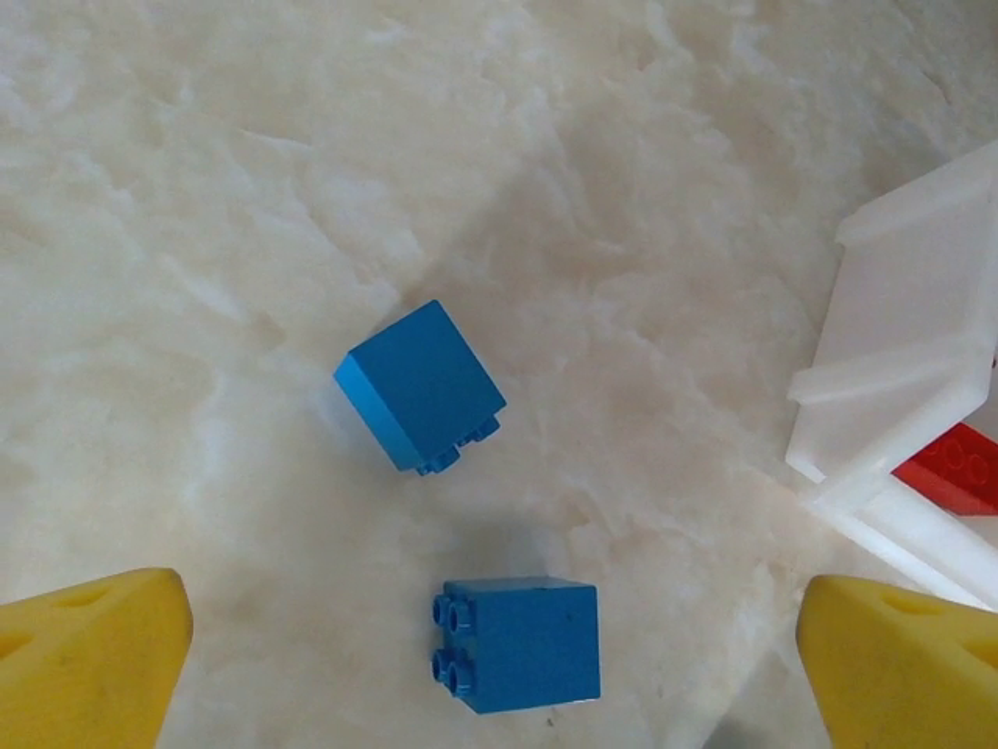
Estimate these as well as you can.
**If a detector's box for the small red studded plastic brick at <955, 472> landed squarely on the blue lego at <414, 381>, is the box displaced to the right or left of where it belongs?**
left

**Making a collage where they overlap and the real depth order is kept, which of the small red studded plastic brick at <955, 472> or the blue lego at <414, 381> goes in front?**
the blue lego

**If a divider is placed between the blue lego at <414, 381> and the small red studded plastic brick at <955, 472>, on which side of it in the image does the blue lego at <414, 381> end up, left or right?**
left

